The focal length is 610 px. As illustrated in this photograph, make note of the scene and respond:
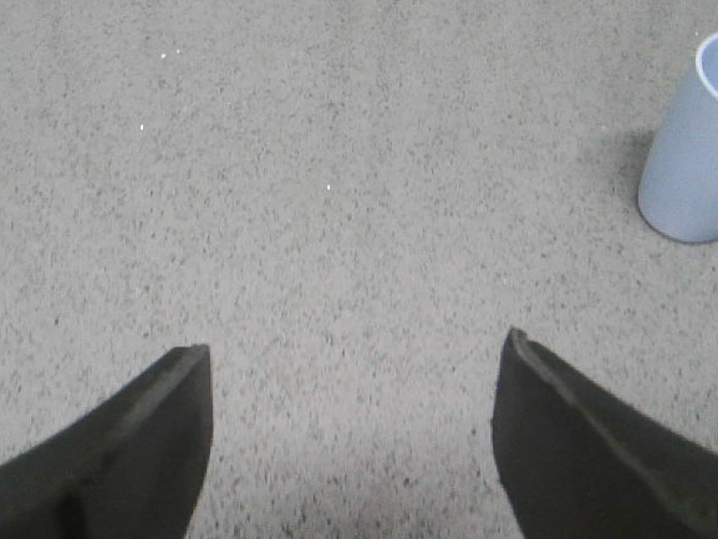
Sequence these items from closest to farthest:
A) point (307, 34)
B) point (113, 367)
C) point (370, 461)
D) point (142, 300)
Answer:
point (370, 461) → point (113, 367) → point (142, 300) → point (307, 34)

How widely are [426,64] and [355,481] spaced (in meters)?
0.304

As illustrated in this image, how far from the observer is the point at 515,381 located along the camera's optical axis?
10.8 cm

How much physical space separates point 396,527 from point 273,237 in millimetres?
170

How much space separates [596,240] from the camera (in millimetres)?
366

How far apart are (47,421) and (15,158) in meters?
0.183

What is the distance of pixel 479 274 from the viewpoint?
0.350 m

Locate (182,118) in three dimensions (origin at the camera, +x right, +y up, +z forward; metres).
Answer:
(-0.120, 0.102, 0.410)

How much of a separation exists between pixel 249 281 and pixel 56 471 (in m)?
0.272

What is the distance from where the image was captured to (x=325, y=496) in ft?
0.927

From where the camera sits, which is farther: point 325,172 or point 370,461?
point 325,172

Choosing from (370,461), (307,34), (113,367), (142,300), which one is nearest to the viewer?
(370,461)

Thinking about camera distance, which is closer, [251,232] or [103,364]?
[103,364]

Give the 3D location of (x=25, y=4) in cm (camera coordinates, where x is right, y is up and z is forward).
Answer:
(-26.3, 20.9, 47.4)

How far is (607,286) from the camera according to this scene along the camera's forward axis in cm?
34.8

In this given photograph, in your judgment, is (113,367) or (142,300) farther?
(142,300)

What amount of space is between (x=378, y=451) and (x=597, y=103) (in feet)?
0.961

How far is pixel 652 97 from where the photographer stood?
0.437 meters

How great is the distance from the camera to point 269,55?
0.450 meters

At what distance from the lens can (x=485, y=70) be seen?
448mm

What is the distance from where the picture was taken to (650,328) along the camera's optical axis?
1.100ft

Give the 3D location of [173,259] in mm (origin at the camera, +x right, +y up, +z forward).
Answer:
(-106, 6, 349)

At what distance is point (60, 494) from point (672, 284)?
1.157ft
